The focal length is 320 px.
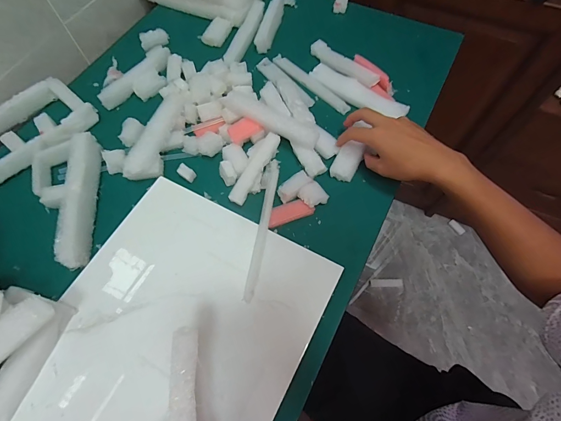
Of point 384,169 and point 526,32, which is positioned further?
point 526,32

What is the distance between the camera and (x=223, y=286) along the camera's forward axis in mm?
408

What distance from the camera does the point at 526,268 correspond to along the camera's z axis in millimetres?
380

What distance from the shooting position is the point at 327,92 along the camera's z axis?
0.547 meters

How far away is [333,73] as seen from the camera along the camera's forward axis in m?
0.555

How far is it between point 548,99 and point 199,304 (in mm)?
879

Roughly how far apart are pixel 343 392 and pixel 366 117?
1.375ft

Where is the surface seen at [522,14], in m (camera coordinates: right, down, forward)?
(0.445, -0.361, 0.591)

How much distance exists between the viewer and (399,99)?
558mm

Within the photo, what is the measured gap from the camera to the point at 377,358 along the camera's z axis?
528 mm

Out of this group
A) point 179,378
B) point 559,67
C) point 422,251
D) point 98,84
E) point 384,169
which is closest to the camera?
point 179,378

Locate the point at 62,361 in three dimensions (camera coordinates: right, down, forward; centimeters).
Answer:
(-25.0, 17.3, 36.8)

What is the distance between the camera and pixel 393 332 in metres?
1.051

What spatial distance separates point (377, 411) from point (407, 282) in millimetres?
697

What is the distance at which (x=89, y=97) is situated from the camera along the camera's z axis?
556 millimetres

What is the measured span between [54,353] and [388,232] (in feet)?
3.662

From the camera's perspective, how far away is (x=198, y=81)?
0.534 metres

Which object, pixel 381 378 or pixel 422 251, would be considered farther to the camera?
pixel 422 251

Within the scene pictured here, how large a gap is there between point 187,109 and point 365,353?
49.2 cm

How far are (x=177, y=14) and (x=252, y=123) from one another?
34.5cm

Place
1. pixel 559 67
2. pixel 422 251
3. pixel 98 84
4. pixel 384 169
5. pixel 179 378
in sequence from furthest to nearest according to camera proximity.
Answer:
pixel 422 251
pixel 559 67
pixel 98 84
pixel 384 169
pixel 179 378

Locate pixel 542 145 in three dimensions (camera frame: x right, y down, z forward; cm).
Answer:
(66.0, -16.4, 81.2)

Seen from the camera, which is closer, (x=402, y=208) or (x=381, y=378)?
(x=381, y=378)
